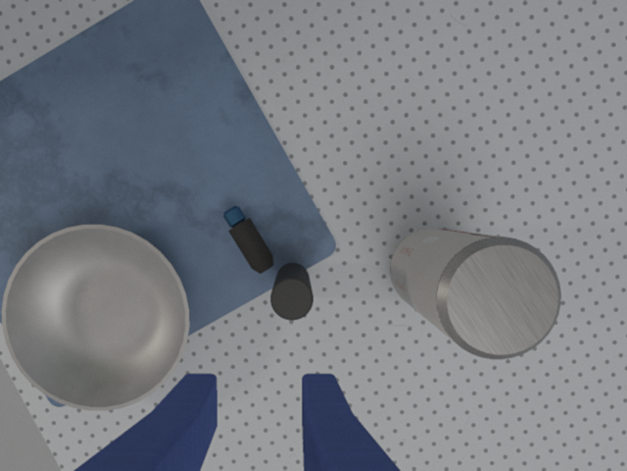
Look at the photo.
shallower of the cylinder located at <292, 292> and the plug located at <249, 240>:
The cylinder.
the point at <8, 70> depth estimate:
0.328 meters.
the bowl located at <95, 317> distance from viewpoint:
0.337 meters.
